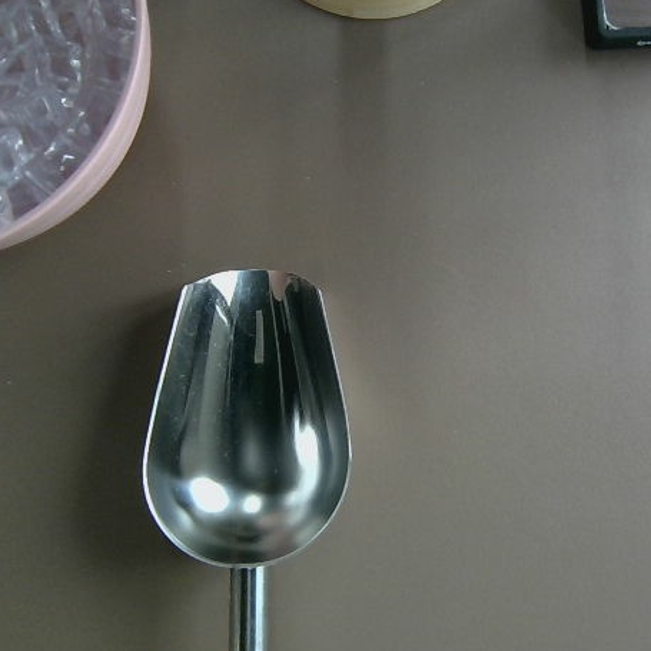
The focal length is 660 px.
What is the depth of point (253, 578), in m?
0.32
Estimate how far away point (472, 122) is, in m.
0.38
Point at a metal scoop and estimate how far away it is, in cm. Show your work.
Pixel: (248, 449)
Edge pixels: (145, 451), (345, 487)
Apparent span = sqrt((345 - 145)^2 + (487 - 451)^2) = 203 px
Real span ≈ 9.8 cm
Depth = focal length * real span / apparent span = 660 * 9.8 / 203 = 31.9 cm
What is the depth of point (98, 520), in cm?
34.9
